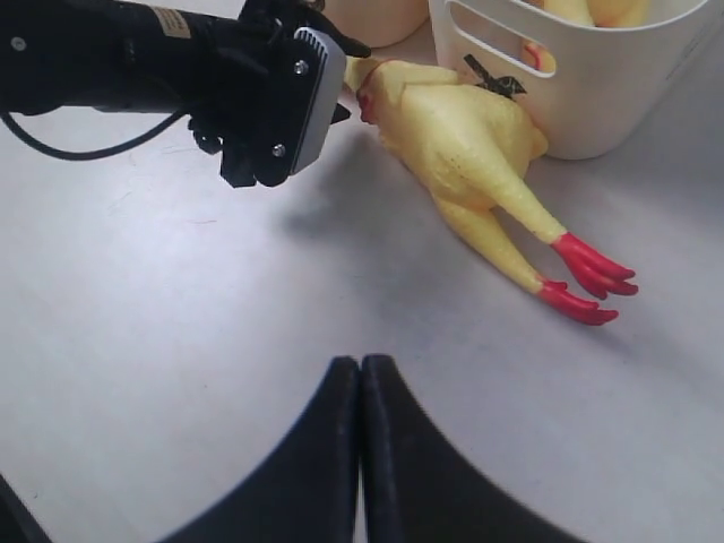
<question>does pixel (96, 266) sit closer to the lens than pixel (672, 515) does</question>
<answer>No</answer>
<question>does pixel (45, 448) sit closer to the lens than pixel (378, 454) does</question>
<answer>No</answer>
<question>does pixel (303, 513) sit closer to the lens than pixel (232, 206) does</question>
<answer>Yes</answer>
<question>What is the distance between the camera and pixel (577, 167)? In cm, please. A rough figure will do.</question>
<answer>About 41 cm</answer>
